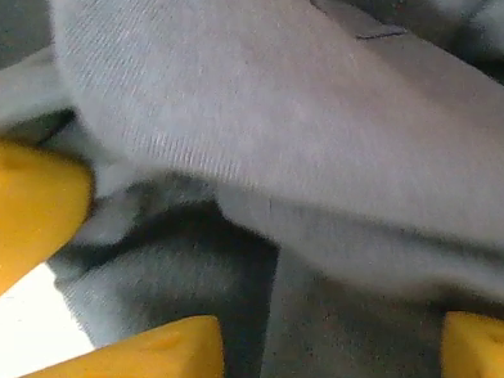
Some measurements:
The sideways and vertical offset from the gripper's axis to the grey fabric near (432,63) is 0.9 inches to the right and 1.7 inches up.
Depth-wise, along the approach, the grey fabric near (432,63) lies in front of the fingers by 1.4 inches.
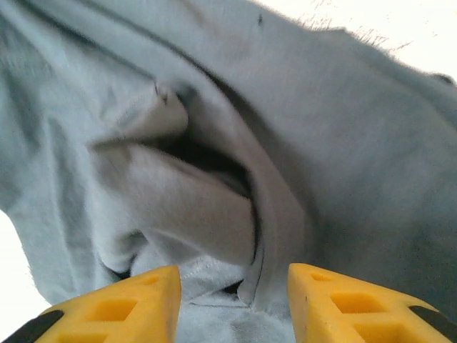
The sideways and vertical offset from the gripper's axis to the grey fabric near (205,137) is 0.6 inches to the left and 0.9 inches up.
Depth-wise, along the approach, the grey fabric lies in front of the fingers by 3.1 inches.
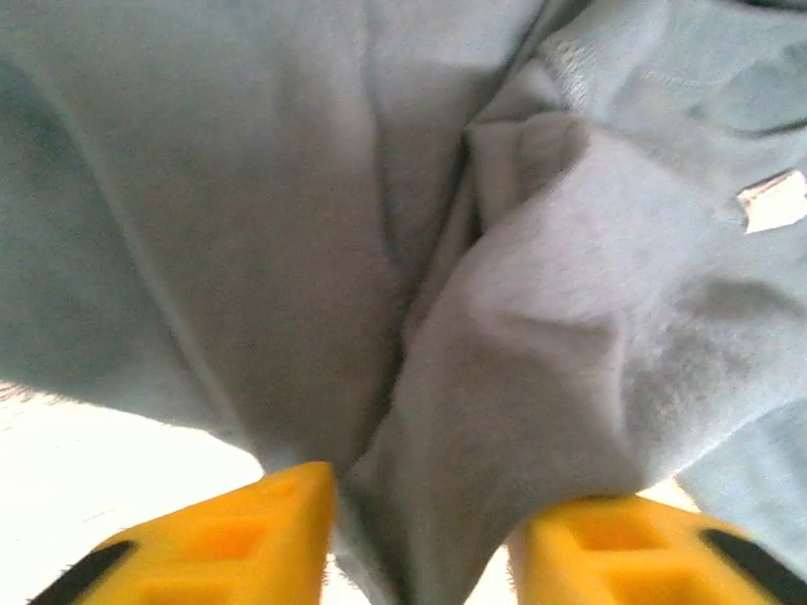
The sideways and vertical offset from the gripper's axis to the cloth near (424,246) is 0.1 inches to the right and 1.0 inches up.
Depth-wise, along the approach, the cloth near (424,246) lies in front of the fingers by 2.6 inches.
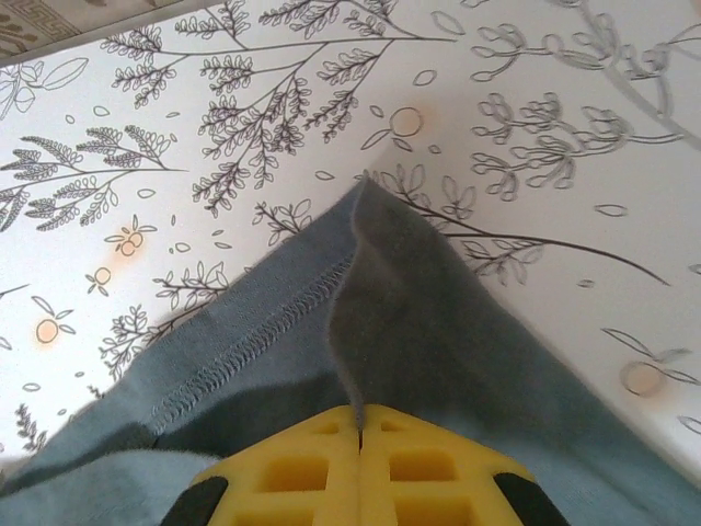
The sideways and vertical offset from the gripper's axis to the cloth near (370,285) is 0.1 inches to the right and 0.8 inches up.
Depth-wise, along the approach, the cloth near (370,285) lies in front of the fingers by 1.1 inches.
